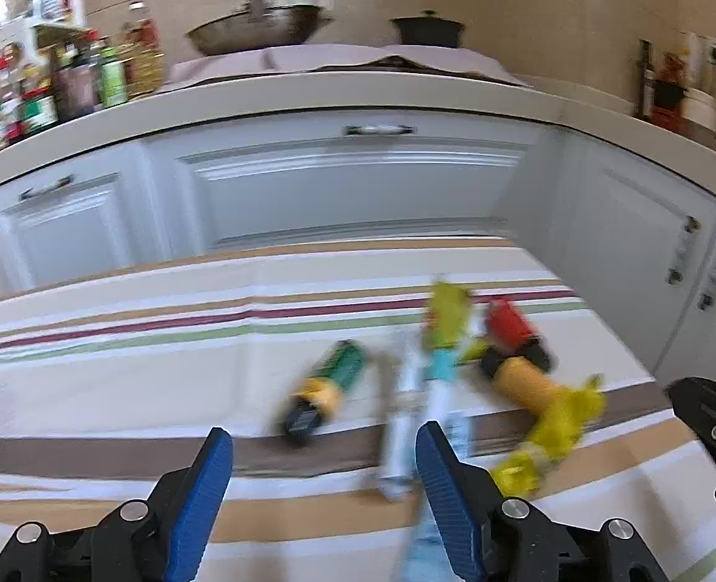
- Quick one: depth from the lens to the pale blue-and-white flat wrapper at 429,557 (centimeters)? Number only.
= 13.0
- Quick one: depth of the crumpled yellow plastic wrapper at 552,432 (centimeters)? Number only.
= 16.8
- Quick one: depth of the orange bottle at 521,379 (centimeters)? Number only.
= 20.7
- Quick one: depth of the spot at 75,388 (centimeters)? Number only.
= 21.1
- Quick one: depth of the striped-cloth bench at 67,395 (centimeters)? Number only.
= 20.5
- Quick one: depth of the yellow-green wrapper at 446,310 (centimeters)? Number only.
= 25.1
